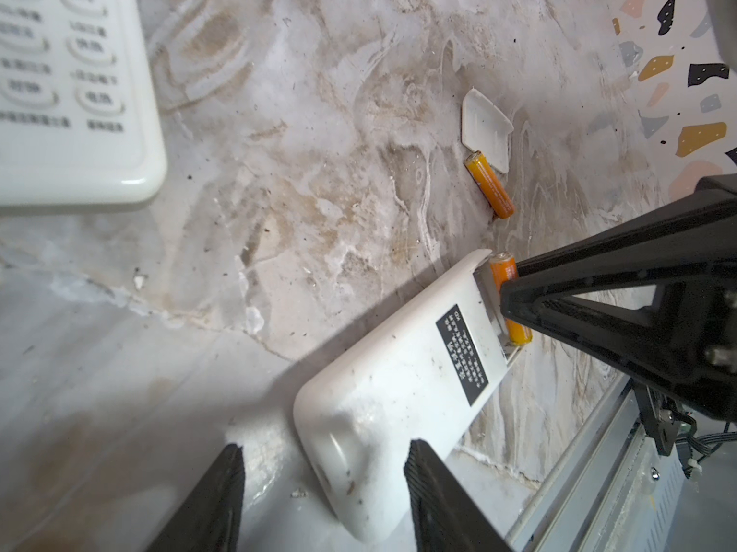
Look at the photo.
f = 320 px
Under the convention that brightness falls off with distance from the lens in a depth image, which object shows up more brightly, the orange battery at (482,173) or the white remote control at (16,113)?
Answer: the white remote control
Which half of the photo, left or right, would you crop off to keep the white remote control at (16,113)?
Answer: right
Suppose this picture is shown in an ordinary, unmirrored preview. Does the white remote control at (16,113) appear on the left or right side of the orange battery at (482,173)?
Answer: left
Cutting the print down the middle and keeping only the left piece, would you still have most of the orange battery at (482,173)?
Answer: no
